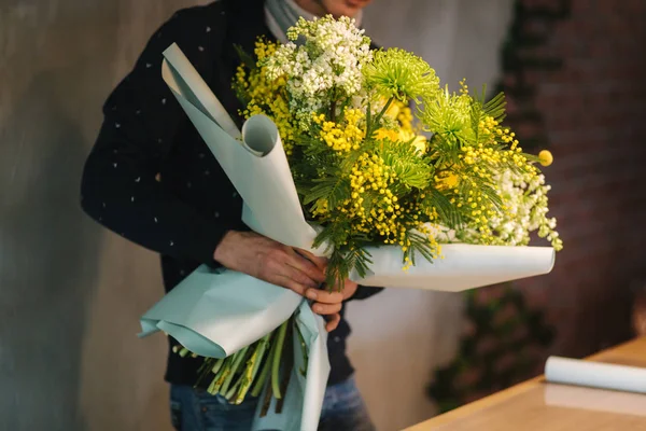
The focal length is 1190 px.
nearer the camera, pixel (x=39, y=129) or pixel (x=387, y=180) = pixel (x=387, y=180)
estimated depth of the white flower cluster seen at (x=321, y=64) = 5.6 ft
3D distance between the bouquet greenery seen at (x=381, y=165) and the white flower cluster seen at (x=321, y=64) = 0.6 ft
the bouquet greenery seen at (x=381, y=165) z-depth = 5.5 ft
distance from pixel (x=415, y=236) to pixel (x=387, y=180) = 0.4 ft
